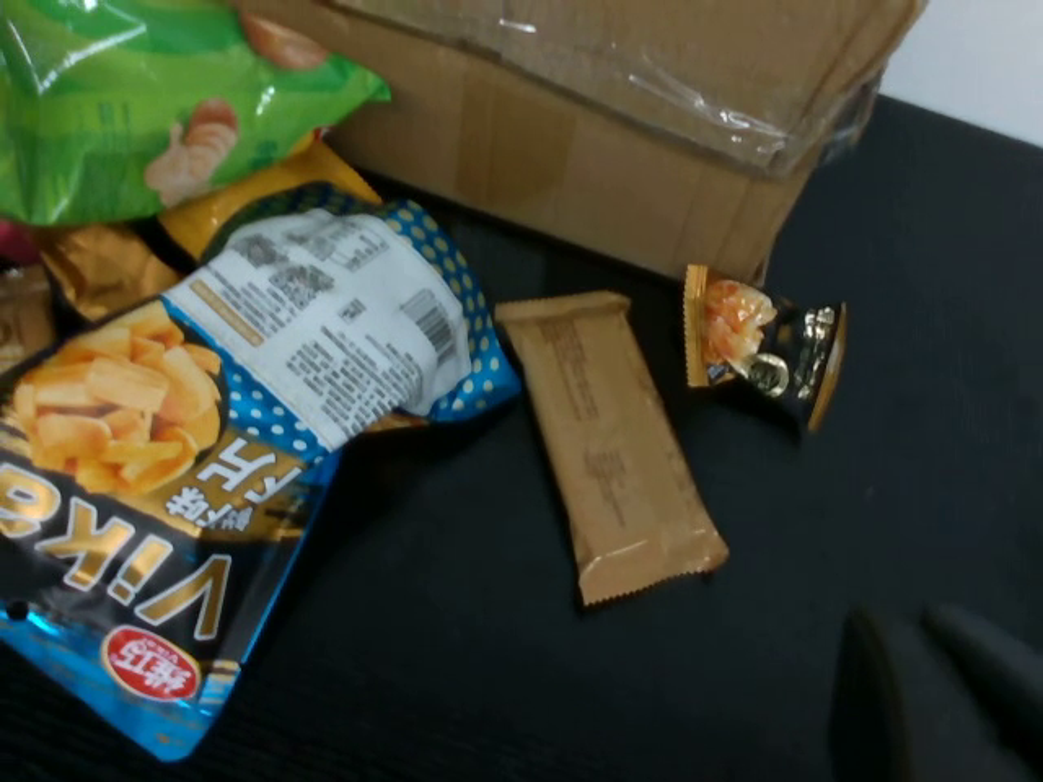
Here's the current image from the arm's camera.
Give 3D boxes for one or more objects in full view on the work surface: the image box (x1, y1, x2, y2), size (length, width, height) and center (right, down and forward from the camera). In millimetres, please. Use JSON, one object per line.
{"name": "brown snack bar", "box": [495, 292, 728, 604], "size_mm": [140, 61, 16], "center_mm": [35, 19, 429]}

